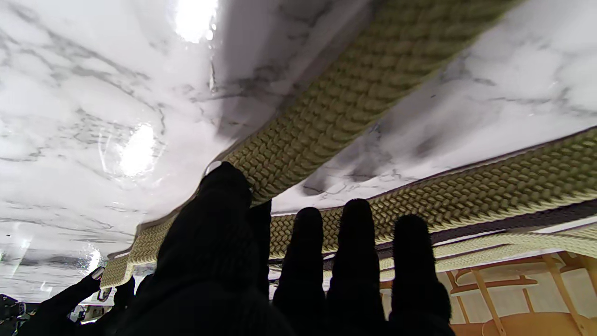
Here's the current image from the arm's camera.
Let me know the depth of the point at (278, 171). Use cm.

9.9 cm

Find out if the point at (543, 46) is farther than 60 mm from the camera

Yes

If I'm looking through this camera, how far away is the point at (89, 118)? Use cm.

10.9 cm

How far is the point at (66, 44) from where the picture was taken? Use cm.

8.0 cm

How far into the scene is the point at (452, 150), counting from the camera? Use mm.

137 mm

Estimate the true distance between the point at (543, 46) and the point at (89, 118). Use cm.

17.6 cm

